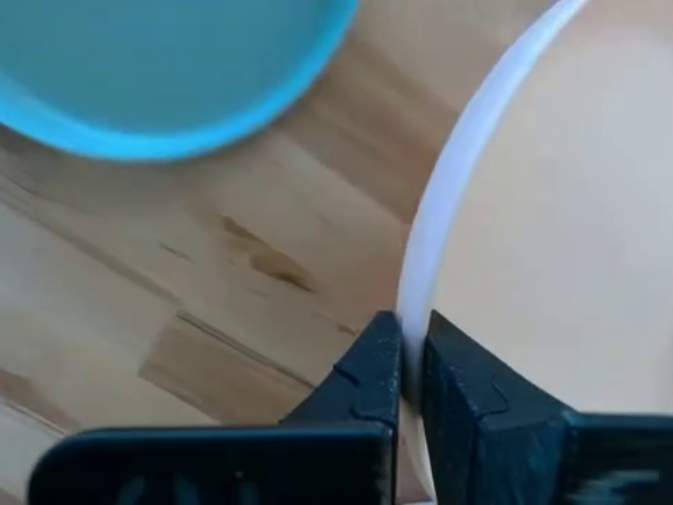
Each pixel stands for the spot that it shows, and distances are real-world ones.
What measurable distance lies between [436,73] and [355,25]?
0.040 meters

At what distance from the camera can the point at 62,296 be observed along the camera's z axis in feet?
0.702

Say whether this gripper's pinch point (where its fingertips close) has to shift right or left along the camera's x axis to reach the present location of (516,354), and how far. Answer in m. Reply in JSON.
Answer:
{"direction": "right", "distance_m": 0.038}

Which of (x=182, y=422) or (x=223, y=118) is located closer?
(x=223, y=118)

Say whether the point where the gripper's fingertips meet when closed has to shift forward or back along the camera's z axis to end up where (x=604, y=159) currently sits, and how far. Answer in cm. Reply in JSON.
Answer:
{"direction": "forward", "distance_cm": 2.5}

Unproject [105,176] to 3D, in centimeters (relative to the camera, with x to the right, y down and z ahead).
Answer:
(-10.0, -3.3, 20.4)

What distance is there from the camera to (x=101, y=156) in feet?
0.602

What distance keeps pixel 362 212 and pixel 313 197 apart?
0.023m

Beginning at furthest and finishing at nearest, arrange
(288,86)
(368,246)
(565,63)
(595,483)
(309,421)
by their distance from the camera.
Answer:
(368,246)
(288,86)
(565,63)
(309,421)
(595,483)

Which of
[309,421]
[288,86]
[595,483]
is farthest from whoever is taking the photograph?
[288,86]

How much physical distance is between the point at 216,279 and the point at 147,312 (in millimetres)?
36

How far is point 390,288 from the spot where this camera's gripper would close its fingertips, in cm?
10.7

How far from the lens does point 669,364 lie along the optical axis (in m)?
0.181

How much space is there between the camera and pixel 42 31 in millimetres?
191

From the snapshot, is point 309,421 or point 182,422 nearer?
point 309,421

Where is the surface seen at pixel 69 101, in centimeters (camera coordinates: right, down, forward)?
(-11.1, -6.3, 19.5)

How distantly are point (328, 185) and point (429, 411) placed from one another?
136 millimetres

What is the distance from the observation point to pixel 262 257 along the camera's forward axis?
0.693ft

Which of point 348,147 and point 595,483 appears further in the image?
point 348,147

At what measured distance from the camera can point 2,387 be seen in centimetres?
22.2

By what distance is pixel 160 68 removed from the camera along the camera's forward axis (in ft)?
0.635

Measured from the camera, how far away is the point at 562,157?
0.124 m

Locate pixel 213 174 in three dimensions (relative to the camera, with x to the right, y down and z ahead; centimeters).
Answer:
(-5.4, -3.4, 20.4)

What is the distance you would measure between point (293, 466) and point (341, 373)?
37 mm

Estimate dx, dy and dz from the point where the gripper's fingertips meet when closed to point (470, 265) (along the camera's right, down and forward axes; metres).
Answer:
(0.018, -0.015, 0.009)

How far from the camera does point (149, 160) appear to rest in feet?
0.667

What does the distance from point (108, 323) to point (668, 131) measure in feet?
0.784
